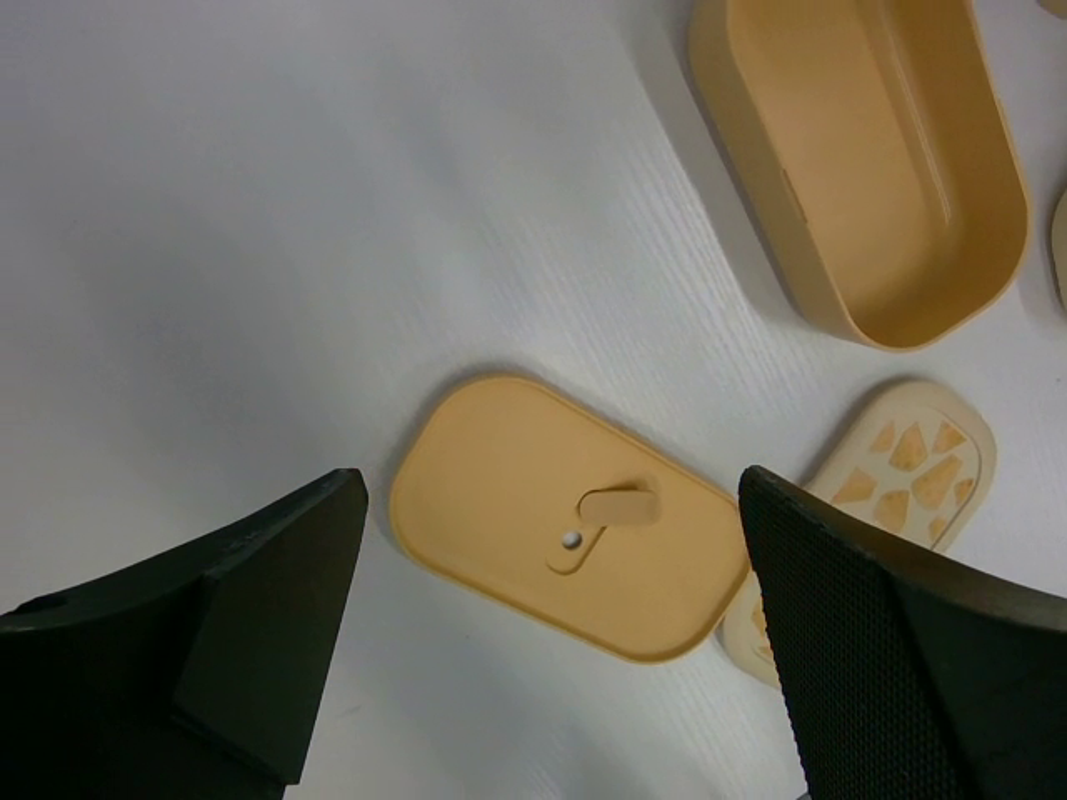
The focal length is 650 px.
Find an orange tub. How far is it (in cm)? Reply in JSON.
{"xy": [869, 167], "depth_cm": 31.1}
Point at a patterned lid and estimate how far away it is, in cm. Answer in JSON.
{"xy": [899, 482], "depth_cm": 35.1}
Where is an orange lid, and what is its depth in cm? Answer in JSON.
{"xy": [566, 517], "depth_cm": 31.4}
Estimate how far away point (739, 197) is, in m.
0.30
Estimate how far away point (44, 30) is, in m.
0.23
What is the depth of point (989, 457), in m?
0.36
